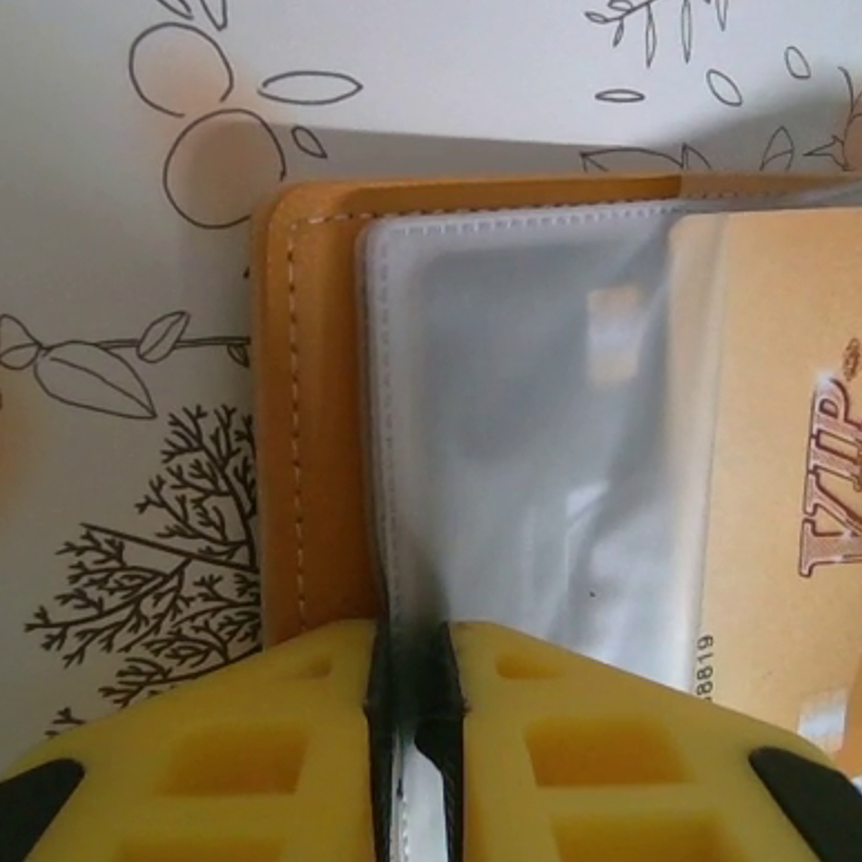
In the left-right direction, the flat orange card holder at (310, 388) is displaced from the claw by 1.1 cm left.
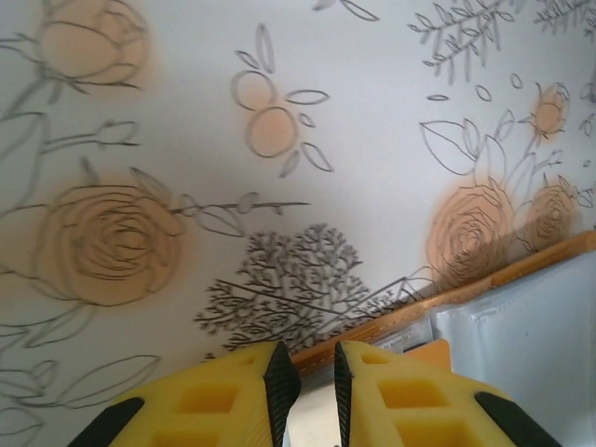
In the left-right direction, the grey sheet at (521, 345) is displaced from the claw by 7.1 cm right.
